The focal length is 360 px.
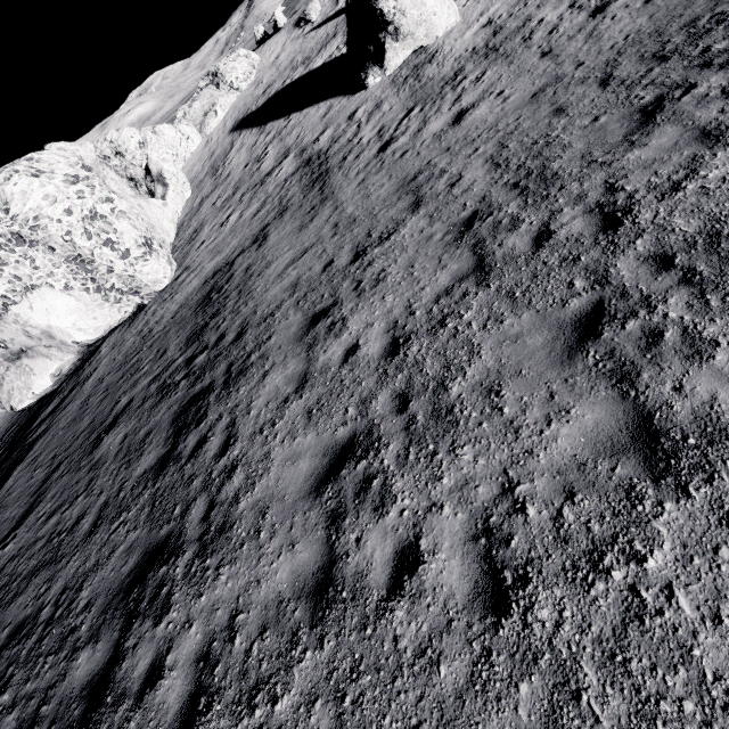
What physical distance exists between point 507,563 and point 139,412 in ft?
37.2

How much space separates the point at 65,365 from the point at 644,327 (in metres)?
23.5

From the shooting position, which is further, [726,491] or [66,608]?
[66,608]

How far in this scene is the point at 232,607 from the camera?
5141mm

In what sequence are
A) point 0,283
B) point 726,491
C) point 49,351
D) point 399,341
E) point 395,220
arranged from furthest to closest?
point 49,351 > point 0,283 > point 395,220 > point 399,341 > point 726,491

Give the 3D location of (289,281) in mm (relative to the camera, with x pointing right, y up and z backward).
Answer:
(-2290, 2535, -11188)

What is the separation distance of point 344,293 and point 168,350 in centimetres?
806

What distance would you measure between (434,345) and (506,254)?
7.58 feet

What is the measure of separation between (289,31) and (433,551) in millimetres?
46159

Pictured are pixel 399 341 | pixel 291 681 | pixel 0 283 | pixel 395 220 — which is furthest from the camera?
pixel 0 283

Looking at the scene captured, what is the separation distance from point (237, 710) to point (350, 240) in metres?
10.1

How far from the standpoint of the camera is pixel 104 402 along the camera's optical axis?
45.2ft

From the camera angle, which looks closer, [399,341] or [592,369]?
[592,369]

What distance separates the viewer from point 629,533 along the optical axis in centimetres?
341

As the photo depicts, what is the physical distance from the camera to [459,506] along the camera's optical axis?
437cm

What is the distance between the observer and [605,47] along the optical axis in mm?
10055

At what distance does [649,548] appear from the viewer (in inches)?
129

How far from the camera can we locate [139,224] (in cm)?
1783

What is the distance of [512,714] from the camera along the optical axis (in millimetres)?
3076

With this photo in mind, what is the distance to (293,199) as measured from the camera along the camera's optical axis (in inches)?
631

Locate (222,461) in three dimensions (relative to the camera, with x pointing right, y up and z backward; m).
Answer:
(-2.87, -1.97, -7.38)

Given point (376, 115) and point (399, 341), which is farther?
point (376, 115)

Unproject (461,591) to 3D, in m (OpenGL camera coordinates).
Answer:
(1.02, -2.38, -3.82)
